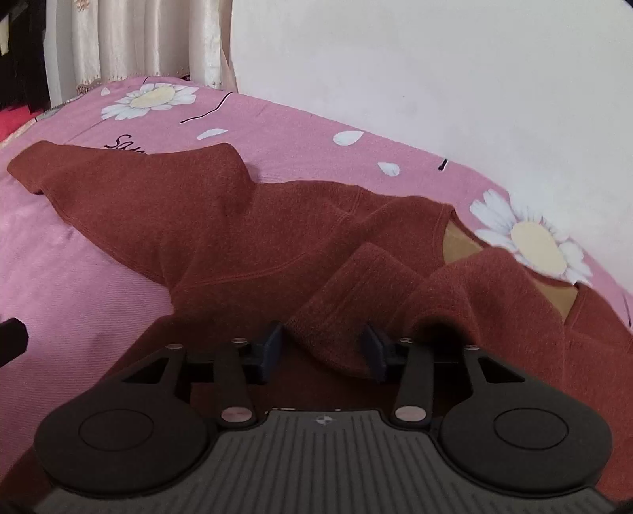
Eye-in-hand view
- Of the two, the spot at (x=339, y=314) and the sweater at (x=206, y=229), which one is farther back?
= sweater at (x=206, y=229)
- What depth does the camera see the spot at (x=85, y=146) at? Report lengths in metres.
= 0.289
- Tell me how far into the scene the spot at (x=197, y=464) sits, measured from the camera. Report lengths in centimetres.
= 4.1
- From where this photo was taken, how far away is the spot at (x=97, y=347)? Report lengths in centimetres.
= 14.4
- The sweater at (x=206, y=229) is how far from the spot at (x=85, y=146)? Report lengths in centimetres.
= 30.3
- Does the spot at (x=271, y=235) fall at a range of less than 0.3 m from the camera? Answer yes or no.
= Yes
